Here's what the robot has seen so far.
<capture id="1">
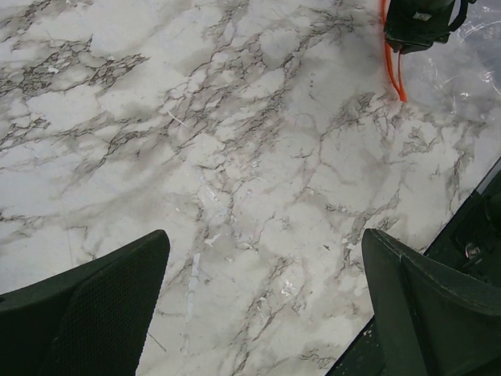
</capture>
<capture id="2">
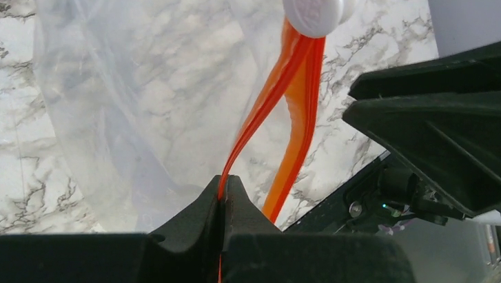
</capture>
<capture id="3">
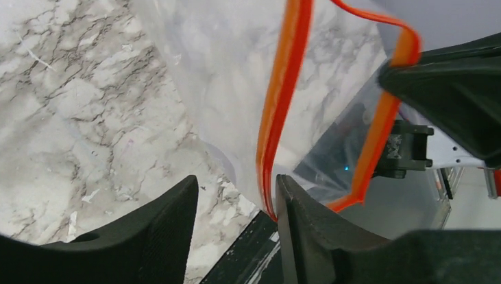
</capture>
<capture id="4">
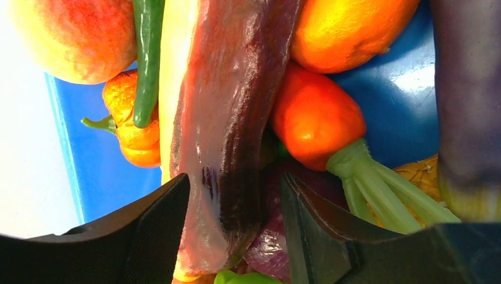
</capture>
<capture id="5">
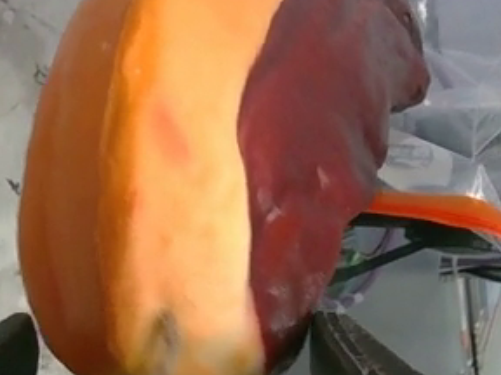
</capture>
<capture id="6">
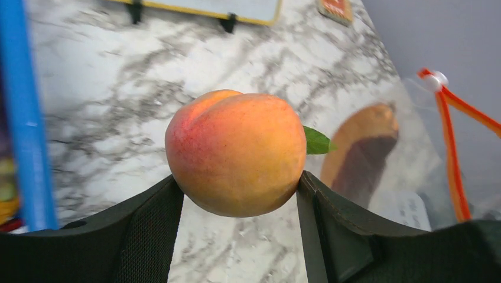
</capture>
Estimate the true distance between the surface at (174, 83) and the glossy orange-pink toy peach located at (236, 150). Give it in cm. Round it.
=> 30
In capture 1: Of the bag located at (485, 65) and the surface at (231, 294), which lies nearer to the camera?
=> surface at (231, 294)
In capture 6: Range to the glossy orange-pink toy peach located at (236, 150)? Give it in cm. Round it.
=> 11
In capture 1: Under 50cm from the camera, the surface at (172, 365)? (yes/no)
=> Yes.
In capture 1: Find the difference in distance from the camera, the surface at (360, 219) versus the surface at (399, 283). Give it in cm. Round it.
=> 31
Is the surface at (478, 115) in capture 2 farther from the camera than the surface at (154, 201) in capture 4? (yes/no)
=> Yes.
